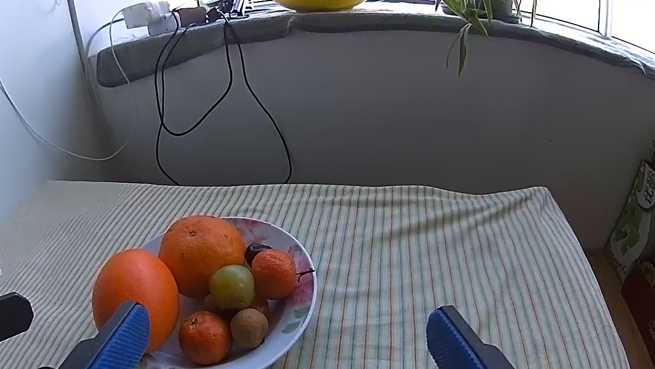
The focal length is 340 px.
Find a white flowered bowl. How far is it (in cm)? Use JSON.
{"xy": [302, 297], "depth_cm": 24.0}
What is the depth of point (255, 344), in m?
0.215
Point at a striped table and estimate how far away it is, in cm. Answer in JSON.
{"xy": [393, 247], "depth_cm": 30.9}
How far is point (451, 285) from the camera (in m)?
0.259
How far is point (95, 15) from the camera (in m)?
0.577
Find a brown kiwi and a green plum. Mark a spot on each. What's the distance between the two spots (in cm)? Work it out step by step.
Brown kiwi: at (248, 328), depth ≈ 21.4 cm
Green plum: at (232, 287), depth ≈ 22.3 cm
Offset in the image plane ≈ 2.9 cm
Depth offset = 22.3 − 21.4 = 0.9 cm
Distance = √(offset in the image plane² + depth offset²) = √(2.9² + 0.9²) = 3.0 cm
